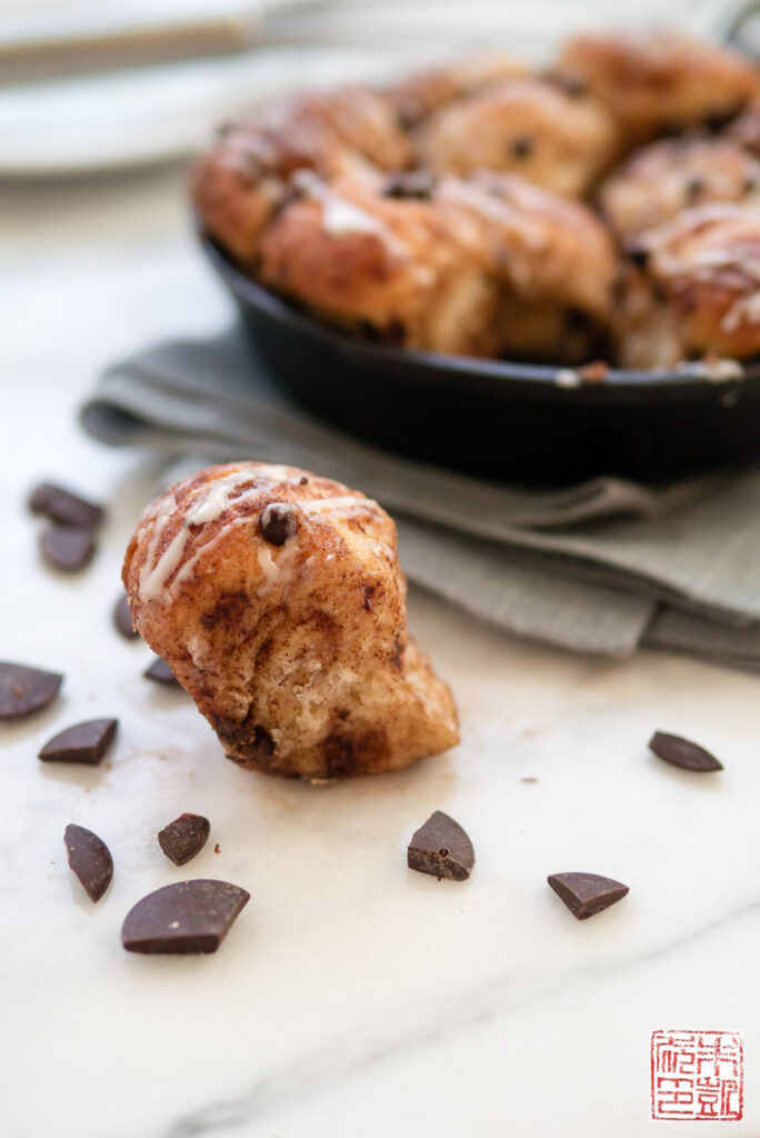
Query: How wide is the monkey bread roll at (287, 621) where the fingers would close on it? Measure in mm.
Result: The monkey bread roll at (287, 621): about 44 mm.
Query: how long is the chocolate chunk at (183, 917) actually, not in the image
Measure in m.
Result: Probably 0.021 m.
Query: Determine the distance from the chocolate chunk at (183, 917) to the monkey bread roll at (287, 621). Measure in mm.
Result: 51 mm
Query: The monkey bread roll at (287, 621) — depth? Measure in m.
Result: I'd estimate 0.272 m.
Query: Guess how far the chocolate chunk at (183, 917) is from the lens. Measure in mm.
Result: 260 mm from the camera.
